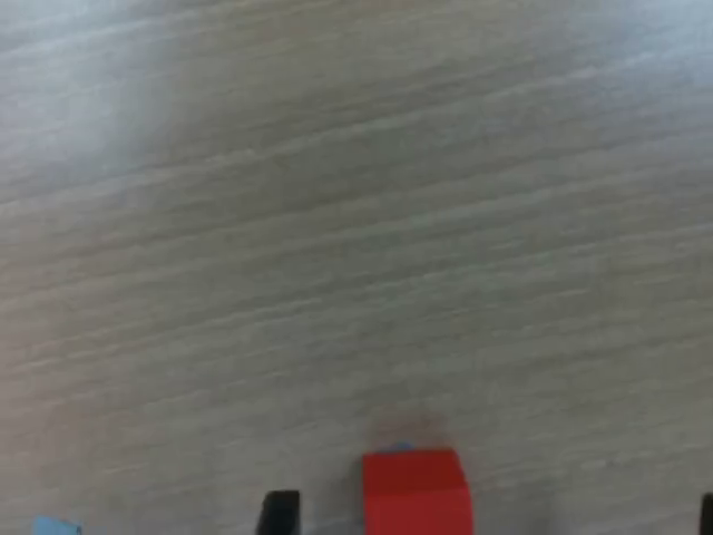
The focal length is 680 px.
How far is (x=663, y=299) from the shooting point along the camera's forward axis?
0.600 ft

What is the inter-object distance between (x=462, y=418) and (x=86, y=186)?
117mm

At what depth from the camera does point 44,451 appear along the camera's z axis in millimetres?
186

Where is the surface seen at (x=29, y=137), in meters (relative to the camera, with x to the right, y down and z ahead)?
(-0.082, -0.033, 0.174)

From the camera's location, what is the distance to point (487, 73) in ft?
0.570

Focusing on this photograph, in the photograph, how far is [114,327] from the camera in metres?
0.182

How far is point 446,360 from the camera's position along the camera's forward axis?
184mm

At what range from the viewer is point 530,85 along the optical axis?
17.4 cm

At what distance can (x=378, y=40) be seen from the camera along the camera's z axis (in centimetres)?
17.2

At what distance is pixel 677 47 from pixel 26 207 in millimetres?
171

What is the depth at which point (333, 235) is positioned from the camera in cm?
17.9

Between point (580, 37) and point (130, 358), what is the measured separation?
5.63 inches

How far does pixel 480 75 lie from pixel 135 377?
12.0cm

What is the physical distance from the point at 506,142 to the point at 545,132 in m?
0.010

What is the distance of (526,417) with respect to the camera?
18.7 centimetres

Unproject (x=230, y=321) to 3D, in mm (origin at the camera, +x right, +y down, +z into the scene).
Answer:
(-33, 14, 182)

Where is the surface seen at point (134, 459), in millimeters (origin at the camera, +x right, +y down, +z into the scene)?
(-60, 52, 187)

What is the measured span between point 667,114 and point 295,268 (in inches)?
4.08
